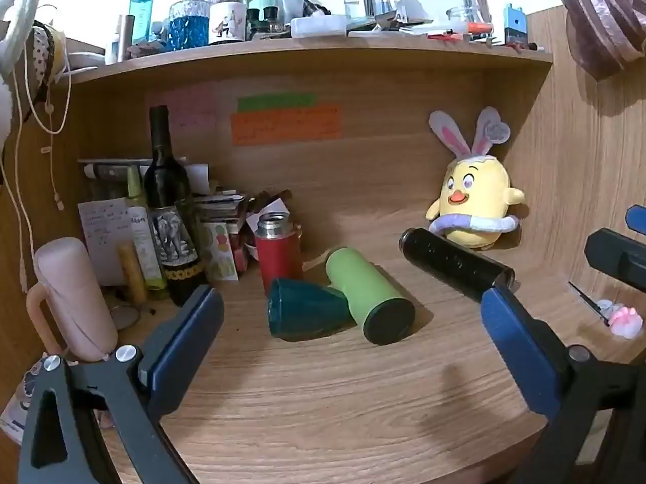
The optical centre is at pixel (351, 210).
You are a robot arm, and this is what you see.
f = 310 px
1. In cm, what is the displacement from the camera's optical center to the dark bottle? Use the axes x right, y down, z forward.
(-25.2, -2.2, 36.3)
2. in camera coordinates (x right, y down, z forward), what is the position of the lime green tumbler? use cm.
(3.5, 12.9, 32.8)
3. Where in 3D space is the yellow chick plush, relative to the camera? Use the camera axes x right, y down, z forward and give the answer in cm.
(20.4, 1.9, 52.3)
